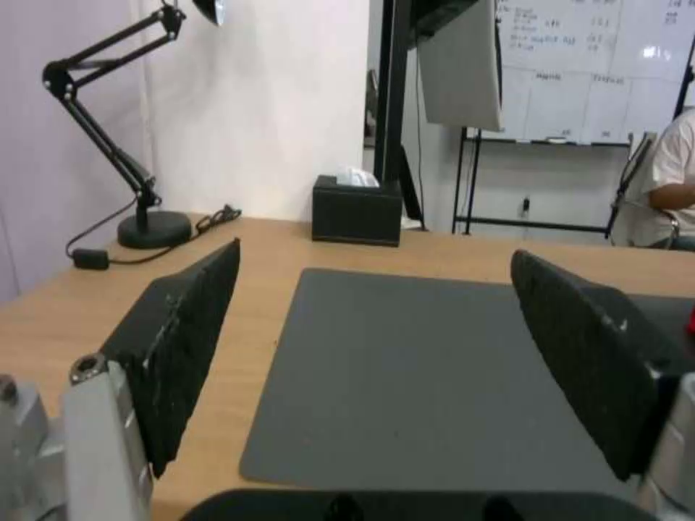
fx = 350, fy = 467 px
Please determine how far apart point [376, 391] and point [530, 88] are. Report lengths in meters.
I get 2.780m.
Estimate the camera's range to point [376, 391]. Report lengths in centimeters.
It's roughly 39.7cm from the lens.
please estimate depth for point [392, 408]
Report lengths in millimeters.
Around 377mm.
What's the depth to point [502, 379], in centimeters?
42.2cm or so.
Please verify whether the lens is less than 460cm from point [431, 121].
yes
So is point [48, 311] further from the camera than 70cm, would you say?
no
